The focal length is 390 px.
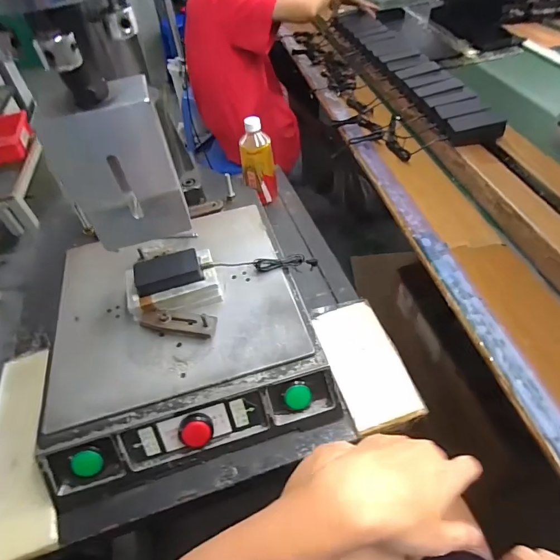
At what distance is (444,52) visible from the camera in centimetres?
119.0

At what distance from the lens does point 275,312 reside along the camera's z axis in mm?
566

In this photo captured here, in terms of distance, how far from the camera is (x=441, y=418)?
2.737 feet

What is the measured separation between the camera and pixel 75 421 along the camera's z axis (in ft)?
1.598

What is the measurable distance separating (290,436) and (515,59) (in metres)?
1.181

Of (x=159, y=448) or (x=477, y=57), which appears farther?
(x=477, y=57)

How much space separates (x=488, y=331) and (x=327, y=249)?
0.333 m

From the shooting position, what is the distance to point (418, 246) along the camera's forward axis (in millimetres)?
636

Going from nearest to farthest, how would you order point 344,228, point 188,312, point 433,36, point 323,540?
point 323,540 < point 188,312 < point 433,36 < point 344,228

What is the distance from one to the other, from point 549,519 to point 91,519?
0.632 meters

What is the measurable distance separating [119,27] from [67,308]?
1.385ft

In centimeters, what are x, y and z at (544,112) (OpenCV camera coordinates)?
(52.3, -33.1, 76.5)

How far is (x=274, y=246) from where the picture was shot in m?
0.681

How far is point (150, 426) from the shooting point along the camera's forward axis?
50.0 centimetres

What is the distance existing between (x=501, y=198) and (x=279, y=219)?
1.371 feet

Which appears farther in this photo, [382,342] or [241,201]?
[241,201]

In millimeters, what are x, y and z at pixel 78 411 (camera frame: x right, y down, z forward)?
(-258, 168, 494)

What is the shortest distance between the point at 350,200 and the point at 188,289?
1139 millimetres

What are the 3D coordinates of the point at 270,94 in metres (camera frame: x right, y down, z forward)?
(-0.030, -0.600, 1.250)

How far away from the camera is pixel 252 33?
3.445ft

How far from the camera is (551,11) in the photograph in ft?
3.949

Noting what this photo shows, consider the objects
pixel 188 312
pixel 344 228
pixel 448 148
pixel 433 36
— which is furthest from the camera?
pixel 344 228

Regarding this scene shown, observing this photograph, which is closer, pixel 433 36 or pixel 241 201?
pixel 241 201
